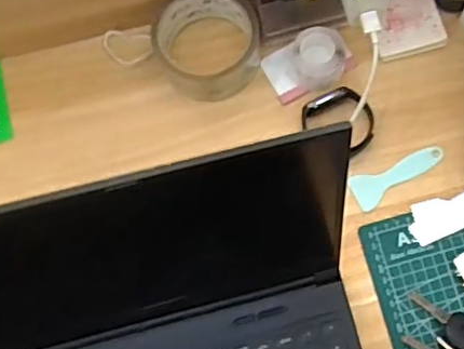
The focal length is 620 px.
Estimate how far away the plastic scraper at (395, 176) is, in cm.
55.7
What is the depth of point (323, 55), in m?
0.554
